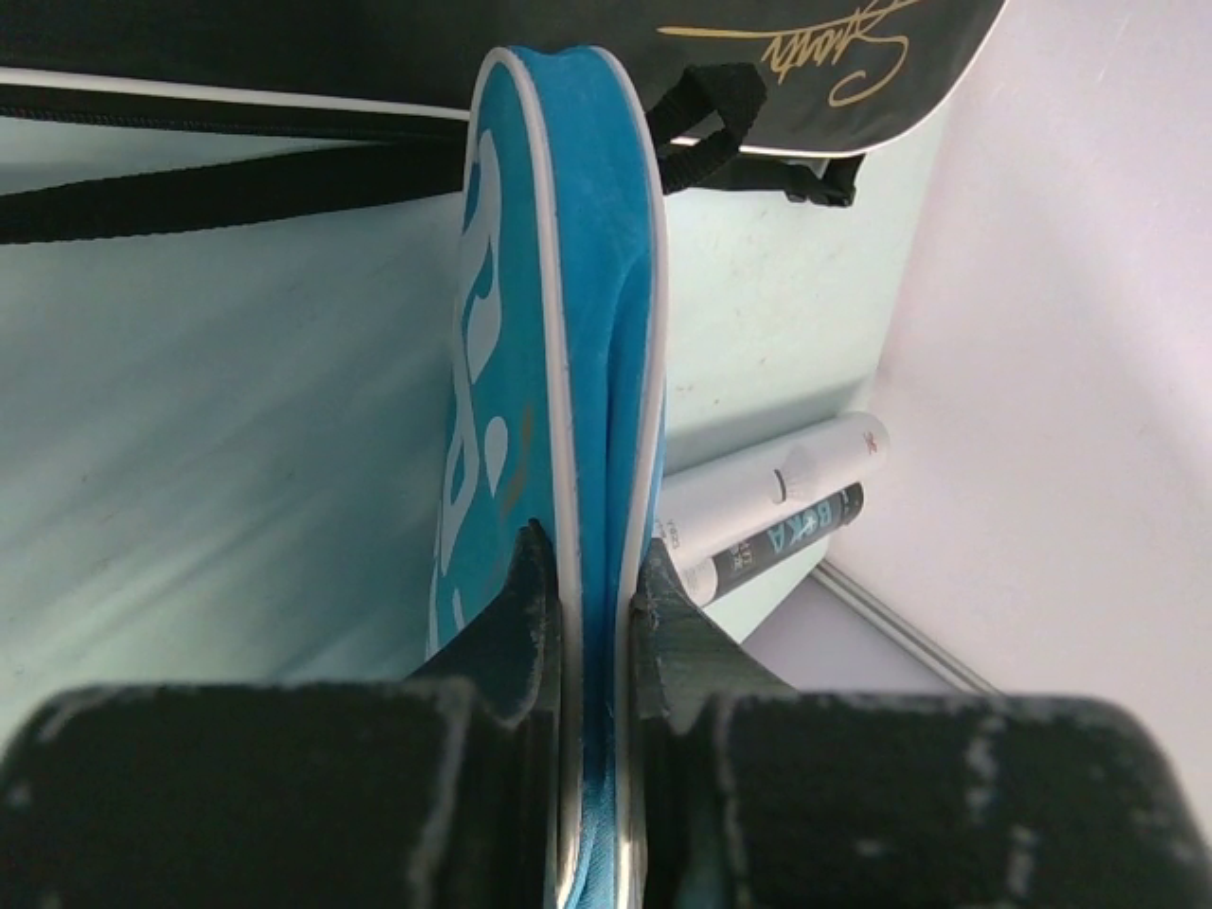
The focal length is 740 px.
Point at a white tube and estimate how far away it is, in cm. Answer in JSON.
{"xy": [726, 500], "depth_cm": 52.4}
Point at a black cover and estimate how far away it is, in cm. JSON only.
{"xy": [856, 71], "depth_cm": 37.1}
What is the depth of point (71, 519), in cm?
24.2
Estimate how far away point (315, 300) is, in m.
0.26
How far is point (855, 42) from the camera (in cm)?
35.5
